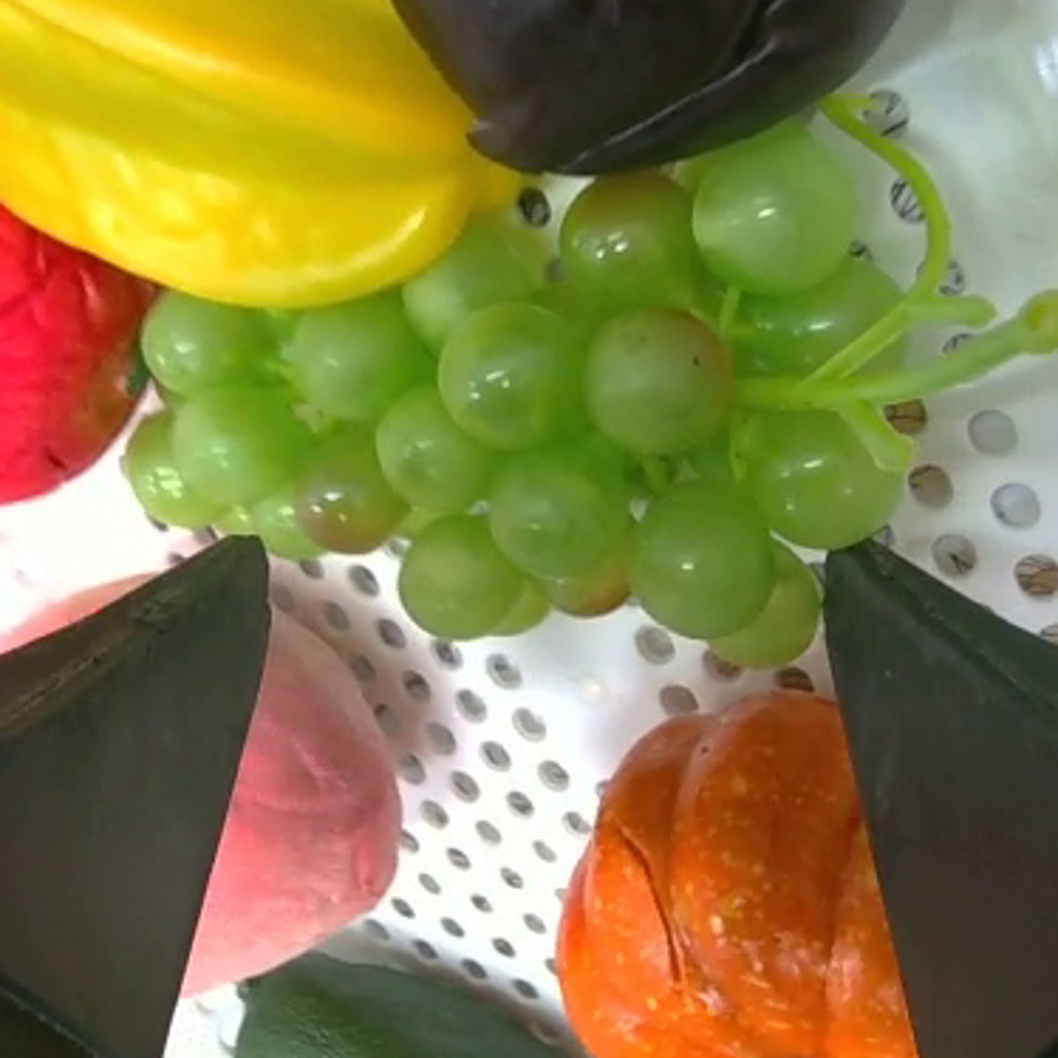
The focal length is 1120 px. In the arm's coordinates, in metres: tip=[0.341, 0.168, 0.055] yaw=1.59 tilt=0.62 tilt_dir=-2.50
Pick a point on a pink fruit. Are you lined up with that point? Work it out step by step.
Pink fruit: pixel (306, 861)
Going straight down, the gripper lands at: (545, 565)
Offset right in the picture ~ -0.037 m
Offset up in the picture ~ -0.057 m
Picture right, in the arm's axes = (cos(yaw), sin(yaw)) = (cos(1.59), sin(1.59)) = (-0.019, 1.000)
Picture up, in the arm's axes = (-sin(yaw), cos(yaw)) = (-1.000, -0.019)
Move = offset right * picture right + offset up * picture up = -0.037 * (-0.019, 1.000) + (-0.057) * (-1.000, -0.019) = (0.058, -0.036) m
Goal = tip + move = (0.341, 0.168) + (0.058, -0.036) = (0.399, 0.132) m
Length of the move = sqrt(0.058**2 + (-0.036)**2) = 0.068 m
Lined up (within 0.02 m)? 0.068 >= 0.02, so no
